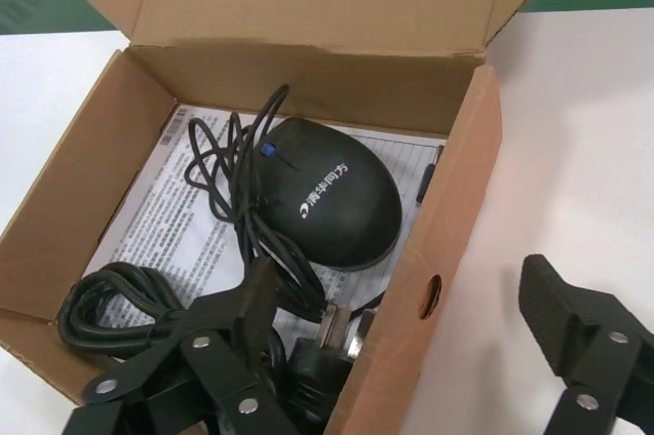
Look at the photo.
**Question:** How far does the black mouse extend at its longest? Answer in a sentence.
**Answer:** It's about 8.6 cm long.

**Question:** The white paper sheet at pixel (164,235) and the black mouse: which is further from the camera? Answer in a sentence.
**Answer:** My answer is the white paper sheet.

**Question:** check: width of the black mouse < 3.6 cm?
**Answer:** No

